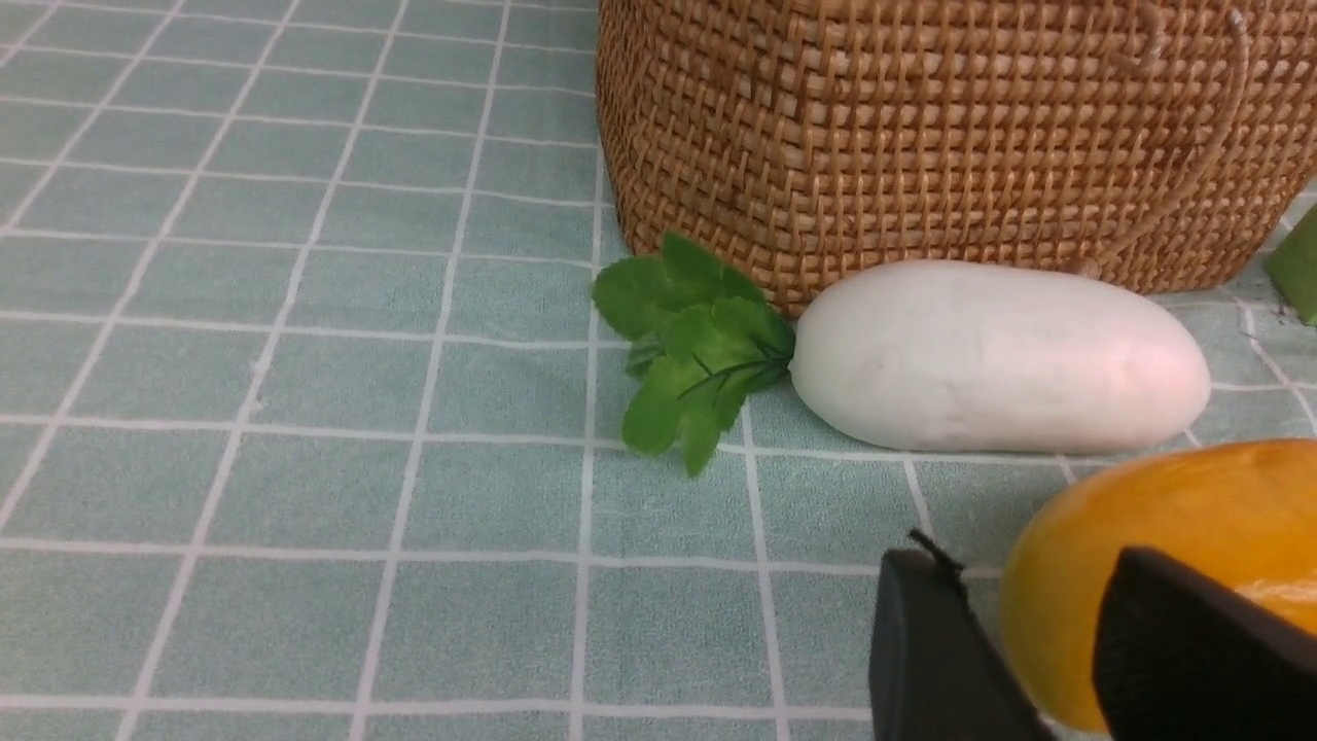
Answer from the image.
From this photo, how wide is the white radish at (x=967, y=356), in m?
0.052
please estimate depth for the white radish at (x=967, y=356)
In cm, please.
24.6
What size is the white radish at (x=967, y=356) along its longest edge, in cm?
11.9
